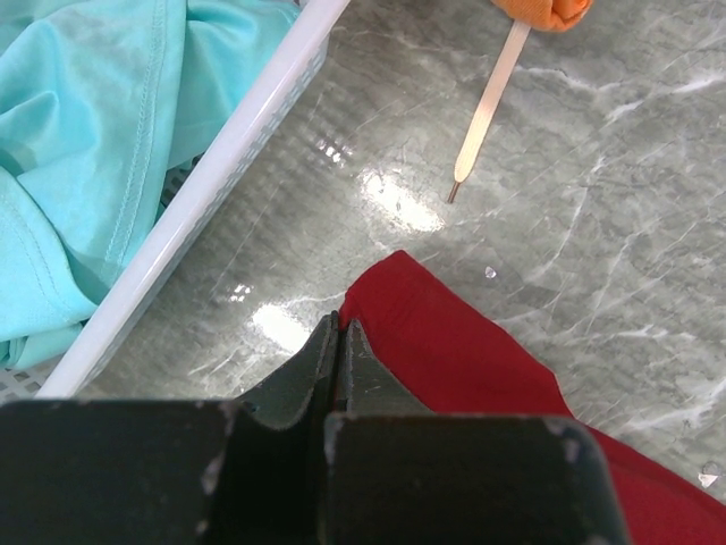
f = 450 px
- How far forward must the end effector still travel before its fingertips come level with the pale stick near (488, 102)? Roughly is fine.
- around 17 cm
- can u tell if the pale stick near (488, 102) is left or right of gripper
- right
